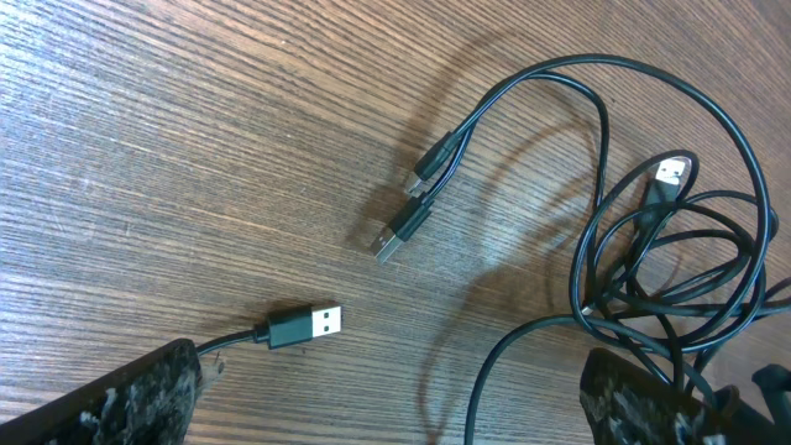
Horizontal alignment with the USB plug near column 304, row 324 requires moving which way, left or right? Left
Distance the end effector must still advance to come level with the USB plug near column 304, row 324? 5.3 cm
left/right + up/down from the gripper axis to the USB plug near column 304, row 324 3.5 cm to the left, then 3.2 cm down
